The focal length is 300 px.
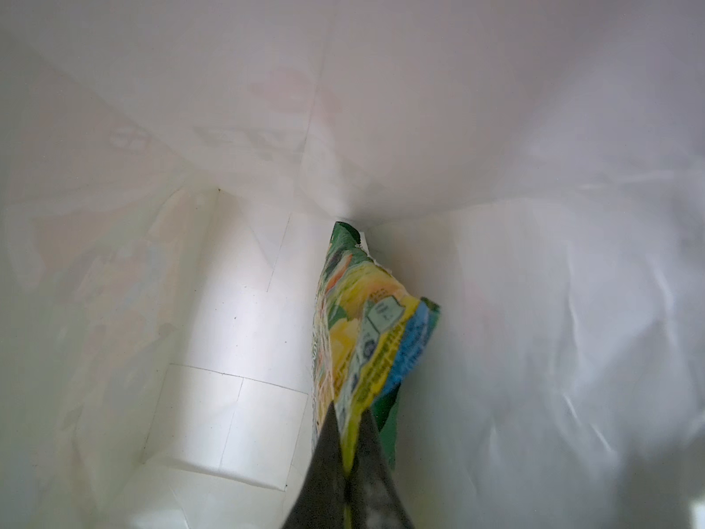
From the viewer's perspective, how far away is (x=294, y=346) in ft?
0.82

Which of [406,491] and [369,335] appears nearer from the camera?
[369,335]

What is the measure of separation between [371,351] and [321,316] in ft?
0.12

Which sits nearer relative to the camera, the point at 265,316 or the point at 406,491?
the point at 406,491

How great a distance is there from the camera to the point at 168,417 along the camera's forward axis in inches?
9.46

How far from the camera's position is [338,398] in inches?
3.42

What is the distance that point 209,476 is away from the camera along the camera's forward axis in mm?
240

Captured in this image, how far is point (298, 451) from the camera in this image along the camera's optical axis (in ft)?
0.78

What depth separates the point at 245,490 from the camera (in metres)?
0.24

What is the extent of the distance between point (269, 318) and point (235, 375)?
52mm

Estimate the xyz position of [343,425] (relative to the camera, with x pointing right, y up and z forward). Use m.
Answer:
(-0.003, -0.040, 0.080)

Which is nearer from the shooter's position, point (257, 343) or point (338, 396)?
point (338, 396)

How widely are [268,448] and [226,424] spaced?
39mm

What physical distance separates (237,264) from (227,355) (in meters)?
0.07

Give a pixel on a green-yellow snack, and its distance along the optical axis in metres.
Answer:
(366, 329), 0.091 metres

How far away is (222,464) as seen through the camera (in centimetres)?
24.5

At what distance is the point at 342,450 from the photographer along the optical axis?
0.07 m

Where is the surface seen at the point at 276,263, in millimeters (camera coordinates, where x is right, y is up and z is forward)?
(-66, 2, 254)
